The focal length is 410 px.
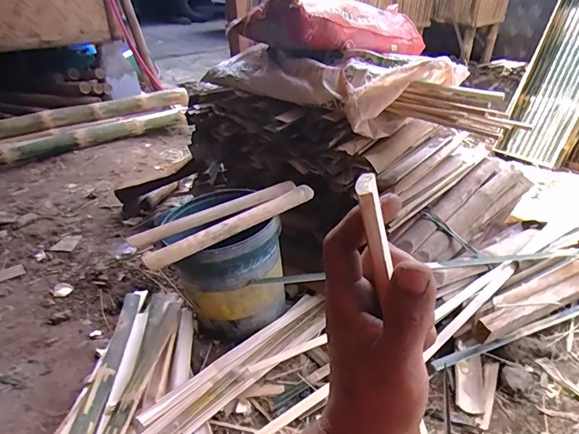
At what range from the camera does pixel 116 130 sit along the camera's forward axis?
2.477 meters

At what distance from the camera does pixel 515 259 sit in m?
1.203

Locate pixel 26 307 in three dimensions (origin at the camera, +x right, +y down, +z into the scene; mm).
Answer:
(-803, 274, 1259)

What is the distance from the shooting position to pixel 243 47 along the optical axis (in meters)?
1.739

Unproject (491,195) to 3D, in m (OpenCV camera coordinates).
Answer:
(0.671, -0.072, 1.371)

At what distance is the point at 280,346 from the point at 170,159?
5.563ft

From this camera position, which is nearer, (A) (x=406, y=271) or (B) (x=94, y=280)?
(A) (x=406, y=271)

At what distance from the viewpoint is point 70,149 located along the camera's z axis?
94.25 inches

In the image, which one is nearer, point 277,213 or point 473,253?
point 277,213

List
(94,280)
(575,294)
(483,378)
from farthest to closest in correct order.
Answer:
(94,280), (575,294), (483,378)

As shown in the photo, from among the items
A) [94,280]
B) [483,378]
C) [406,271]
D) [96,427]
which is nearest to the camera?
[406,271]

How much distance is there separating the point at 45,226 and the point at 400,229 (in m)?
1.386

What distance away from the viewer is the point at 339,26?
1.342 m

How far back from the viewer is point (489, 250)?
4.114 feet

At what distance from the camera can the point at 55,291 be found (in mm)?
1282

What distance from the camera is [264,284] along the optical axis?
1.023 m

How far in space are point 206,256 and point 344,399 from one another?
70.6cm

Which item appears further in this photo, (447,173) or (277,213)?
(447,173)

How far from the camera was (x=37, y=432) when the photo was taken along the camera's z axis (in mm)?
858

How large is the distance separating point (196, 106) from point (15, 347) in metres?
0.912

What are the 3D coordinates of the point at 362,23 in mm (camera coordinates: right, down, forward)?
(256, -678, 1449)

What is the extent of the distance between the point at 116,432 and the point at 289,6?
1.188 metres

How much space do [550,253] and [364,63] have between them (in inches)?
32.46
